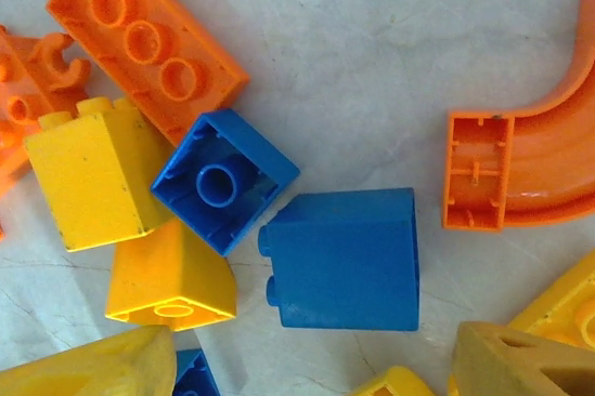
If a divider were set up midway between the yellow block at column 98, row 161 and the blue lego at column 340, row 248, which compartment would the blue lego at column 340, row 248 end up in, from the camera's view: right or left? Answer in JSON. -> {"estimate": "right"}
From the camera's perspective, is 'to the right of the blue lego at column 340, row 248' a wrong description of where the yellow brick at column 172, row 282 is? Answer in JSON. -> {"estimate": "yes"}
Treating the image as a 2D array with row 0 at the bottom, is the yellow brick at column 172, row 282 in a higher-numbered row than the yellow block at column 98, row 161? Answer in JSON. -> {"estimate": "no"}
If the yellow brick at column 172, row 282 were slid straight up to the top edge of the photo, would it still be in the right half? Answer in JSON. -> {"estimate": "no"}
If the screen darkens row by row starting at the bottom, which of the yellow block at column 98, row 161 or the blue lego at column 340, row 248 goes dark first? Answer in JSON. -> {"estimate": "the blue lego"}
